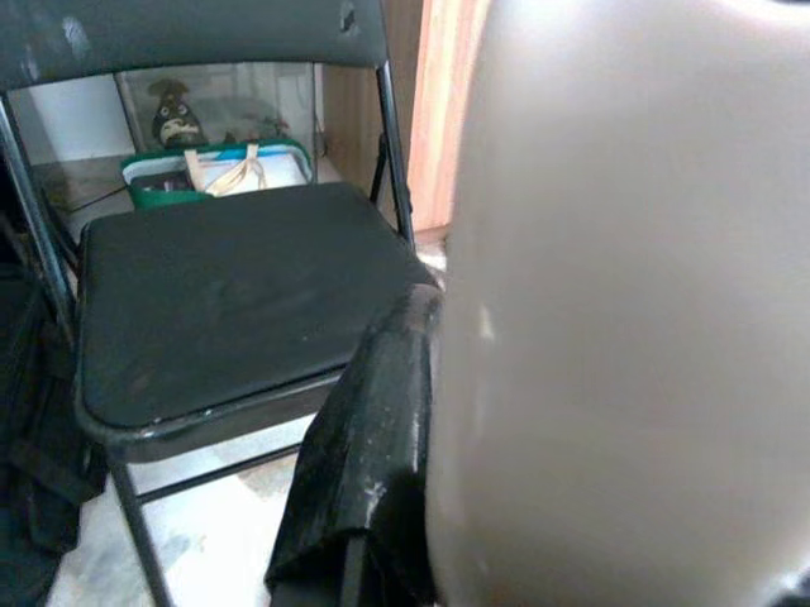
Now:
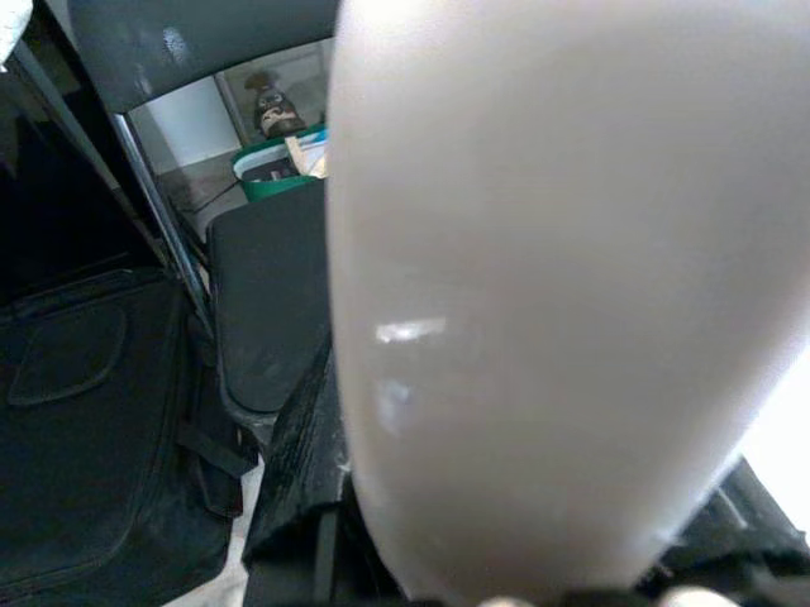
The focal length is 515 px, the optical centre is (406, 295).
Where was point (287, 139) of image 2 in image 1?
[187, 153]
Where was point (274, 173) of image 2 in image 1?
[166, 184]
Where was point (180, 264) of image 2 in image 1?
[45, 263]
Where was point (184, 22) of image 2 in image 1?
[92, 15]
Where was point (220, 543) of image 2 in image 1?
[41, 583]
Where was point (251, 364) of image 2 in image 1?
[114, 376]
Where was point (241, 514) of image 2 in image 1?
[74, 548]
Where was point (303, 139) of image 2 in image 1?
[203, 155]
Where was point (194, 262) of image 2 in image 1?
[62, 262]
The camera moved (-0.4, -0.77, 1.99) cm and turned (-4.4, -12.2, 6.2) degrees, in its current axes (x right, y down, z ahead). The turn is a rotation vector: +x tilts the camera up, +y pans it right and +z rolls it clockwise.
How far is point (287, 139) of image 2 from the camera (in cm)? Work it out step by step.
In image 1: (187, 153)
Lens distortion: small
With the camera's turn undone = (187, 153) rotated by (4.4, 12.2, -6.2) degrees = (289, 138)
Shift in x = 289 - 287 = 2 px, too small to triangulate
Depth by eye: about 110.2 cm
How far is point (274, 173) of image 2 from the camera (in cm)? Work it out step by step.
In image 1: (166, 184)
Lens distortion: small
With the camera's turn undone = (166, 184) rotated by (4.4, 12.2, -6.2) degrees = (274, 171)
Shift in y = 171 - 173 = -2 px, too small to triangulate
Depth by eye: about 114.0 cm
